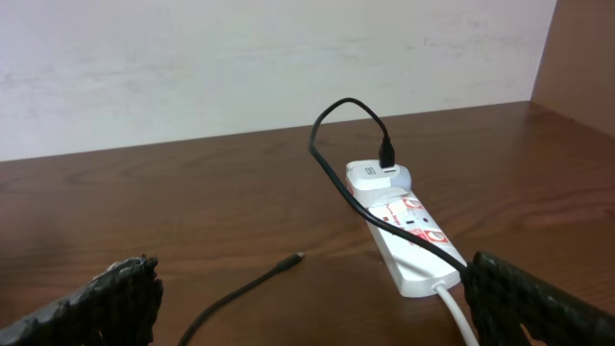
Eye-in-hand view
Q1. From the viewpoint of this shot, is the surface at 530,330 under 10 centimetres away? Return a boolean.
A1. True

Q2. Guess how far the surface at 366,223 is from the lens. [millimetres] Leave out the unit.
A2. 354

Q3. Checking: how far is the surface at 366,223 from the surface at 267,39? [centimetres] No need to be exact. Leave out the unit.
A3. 35

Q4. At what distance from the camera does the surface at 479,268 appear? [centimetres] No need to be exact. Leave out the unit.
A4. 9

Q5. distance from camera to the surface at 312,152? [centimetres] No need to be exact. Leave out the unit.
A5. 49

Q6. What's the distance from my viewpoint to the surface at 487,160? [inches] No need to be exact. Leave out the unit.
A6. 17

